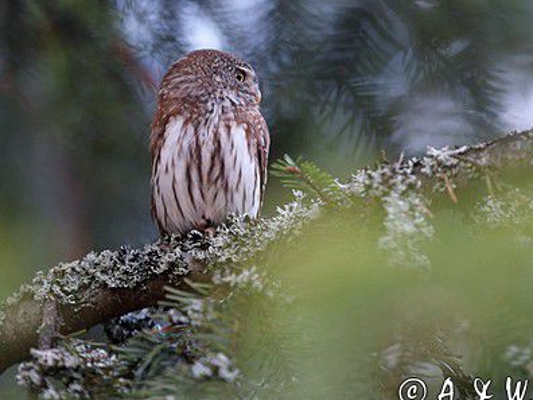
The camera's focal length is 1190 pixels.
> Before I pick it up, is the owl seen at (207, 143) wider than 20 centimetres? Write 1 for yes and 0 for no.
0
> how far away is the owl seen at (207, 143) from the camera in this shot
925 millimetres
